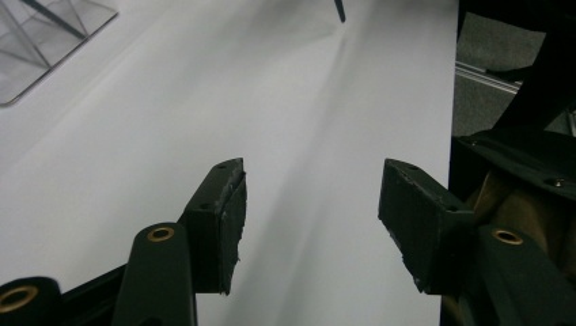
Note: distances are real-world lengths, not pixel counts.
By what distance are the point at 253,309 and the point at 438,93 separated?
0.760 feet

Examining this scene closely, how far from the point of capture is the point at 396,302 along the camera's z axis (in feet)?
0.56

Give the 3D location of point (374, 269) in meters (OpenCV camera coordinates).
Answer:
(0.052, 0.065, 0.179)

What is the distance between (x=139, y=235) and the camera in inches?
2.59

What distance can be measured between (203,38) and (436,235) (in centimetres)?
25.6

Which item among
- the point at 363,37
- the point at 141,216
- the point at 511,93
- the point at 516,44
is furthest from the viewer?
the point at 516,44

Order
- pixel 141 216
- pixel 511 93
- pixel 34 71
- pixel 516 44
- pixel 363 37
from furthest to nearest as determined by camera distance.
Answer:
pixel 516 44
pixel 511 93
pixel 363 37
pixel 34 71
pixel 141 216

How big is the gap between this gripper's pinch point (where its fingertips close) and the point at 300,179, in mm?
90

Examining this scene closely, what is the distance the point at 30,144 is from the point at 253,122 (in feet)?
0.49

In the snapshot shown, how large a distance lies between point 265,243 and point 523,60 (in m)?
1.62

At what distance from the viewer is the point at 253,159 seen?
20.7 cm

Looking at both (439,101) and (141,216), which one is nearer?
(141,216)

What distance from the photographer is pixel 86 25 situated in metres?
0.25

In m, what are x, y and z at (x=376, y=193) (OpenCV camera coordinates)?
(0.062, 0.021, 0.205)

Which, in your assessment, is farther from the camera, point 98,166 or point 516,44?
point 516,44

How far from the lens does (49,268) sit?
159 mm

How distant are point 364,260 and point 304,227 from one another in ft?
0.14

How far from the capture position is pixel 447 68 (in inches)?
11.02

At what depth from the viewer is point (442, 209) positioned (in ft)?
0.23

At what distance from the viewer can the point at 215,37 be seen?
26.4cm

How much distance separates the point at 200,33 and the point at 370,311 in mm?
257

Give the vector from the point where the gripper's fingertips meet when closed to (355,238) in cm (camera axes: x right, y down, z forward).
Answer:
(3.3, 4.0, 7.4)

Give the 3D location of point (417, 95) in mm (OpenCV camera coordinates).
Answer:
(113, -59, 257)

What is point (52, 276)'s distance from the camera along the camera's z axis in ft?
0.52

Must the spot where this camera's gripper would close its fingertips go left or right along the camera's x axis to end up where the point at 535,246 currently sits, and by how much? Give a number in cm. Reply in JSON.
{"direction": "right", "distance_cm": 4.3}

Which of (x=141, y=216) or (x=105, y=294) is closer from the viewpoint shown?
(x=105, y=294)

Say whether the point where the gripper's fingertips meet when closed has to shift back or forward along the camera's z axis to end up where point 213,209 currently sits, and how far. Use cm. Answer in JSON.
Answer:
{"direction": "back", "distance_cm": 4.2}
